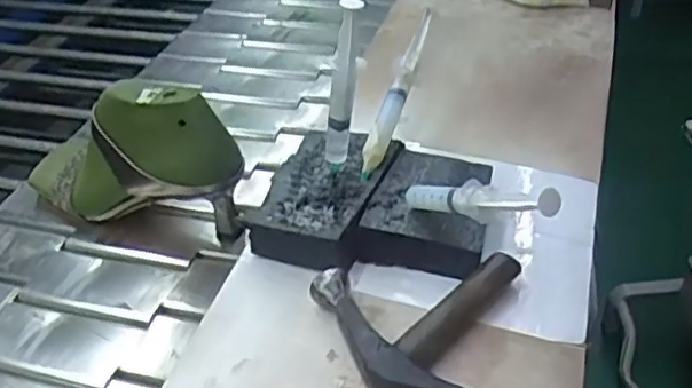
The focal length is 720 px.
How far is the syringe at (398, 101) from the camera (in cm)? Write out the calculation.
Edges: (430, 9), (364, 178)
Physical size ≈ 14.5 cm
Apparent size = √((430 - 364)² + (178 - 9)²) = 181 px
Depth = focal length · physical size / apparent size = 720 · 14.5 / 181 = 57.7 cm
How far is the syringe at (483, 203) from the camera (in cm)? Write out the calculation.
Edges: (405, 193), (560, 209)
Physical size ≈ 9.8 cm
Apparent size = √((560 - 405)² + (209 - 193)²) = 156 px
Depth = focal length · physical size / apparent size = 720 · 9.8 / 156 = 45.2 cm
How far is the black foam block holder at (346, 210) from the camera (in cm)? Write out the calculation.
Edges: (250, 213), (484, 239)
Physical size ≈ 17.8 cm
Apparent size = √((484 - 250)² + (239 - 213)²) = 235 px
Depth = focal length · physical size / apparent size = 720 · 17.8 / 235 = 54.5 cm
